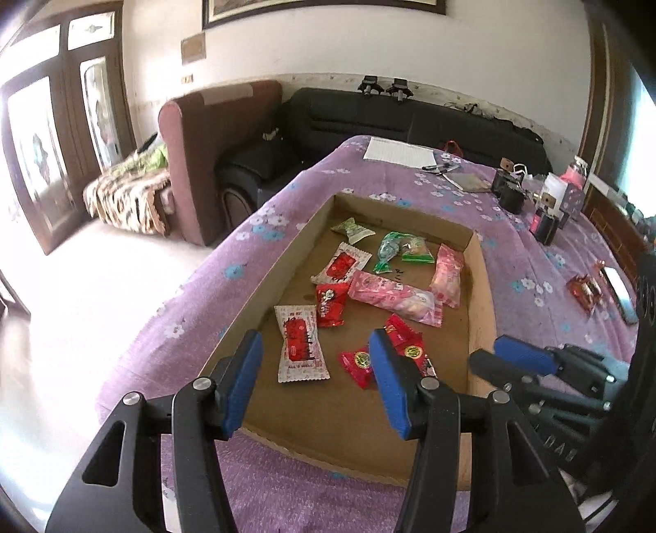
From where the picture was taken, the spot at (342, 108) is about 136 cm away.
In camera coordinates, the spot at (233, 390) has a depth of 8 cm.
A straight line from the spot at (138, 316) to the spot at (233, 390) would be 136 cm long.
